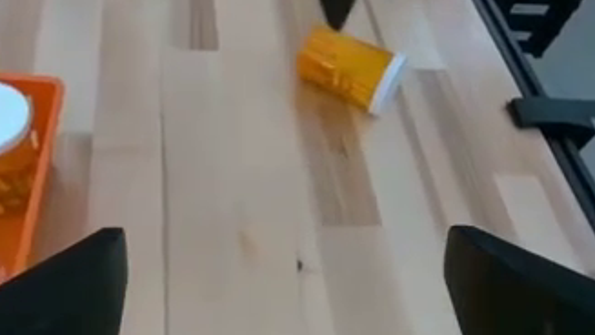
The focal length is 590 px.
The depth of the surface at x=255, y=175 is 37.5 centimeters.
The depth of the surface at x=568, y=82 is 188.5 centimeters.
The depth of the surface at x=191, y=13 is 45.6 centimeters.
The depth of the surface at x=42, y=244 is 31.6 centimeters.
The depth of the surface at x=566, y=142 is 45.0 centimeters.
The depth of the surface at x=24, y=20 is 41.6 centimeters.
